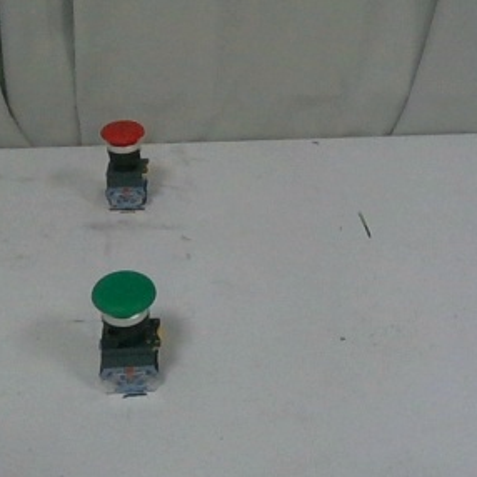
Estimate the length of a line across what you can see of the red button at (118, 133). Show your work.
Actual size ≈ 3.7 cm
Edges: (100, 133), (144, 133)
Size in pixels = 144 - 100 = 44 px
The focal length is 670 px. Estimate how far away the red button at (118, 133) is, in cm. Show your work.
Distance from the camera = focal length × actual size / size in pixels = 670 × 3.7 / 44 = 56.3 cm
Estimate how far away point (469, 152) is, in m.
0.677
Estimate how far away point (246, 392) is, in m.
0.420
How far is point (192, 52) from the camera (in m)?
0.638
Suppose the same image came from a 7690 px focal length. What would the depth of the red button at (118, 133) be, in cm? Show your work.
Distance from the camera = focal length × actual size / size in pixels = 7690 × 3.7 / 44 = 646.7 cm
